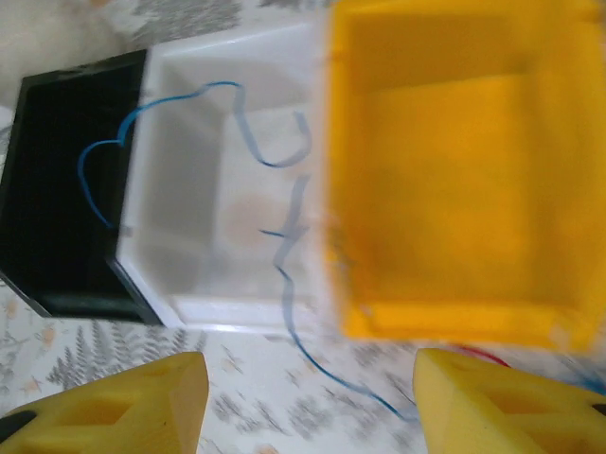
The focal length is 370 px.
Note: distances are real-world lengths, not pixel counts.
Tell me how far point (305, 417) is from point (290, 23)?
0.242m

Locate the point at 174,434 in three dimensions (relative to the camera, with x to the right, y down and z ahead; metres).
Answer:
(-0.026, 0.041, 0.072)

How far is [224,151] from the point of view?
0.957ft

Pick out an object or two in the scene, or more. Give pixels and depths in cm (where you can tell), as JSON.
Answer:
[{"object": "white bin", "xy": [190, 306], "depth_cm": 23.2}, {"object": "thin blue cable", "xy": [289, 310]}]

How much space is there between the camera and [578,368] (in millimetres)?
196

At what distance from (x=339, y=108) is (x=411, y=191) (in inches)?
3.29

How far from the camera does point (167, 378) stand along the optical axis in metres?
0.075

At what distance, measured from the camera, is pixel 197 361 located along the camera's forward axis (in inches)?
3.39

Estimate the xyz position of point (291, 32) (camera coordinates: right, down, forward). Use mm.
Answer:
(-9, -115, 217)

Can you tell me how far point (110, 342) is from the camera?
0.298m

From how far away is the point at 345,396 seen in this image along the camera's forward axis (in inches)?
9.12

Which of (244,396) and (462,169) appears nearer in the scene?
(462,169)

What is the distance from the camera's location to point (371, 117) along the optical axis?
0.844 feet

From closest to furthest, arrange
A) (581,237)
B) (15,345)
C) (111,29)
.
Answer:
(581,237) → (111,29) → (15,345)

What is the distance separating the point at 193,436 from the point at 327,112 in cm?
15.2

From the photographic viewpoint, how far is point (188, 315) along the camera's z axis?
23.6 centimetres

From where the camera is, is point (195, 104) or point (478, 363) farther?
point (195, 104)

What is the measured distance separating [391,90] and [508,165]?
3.63 inches
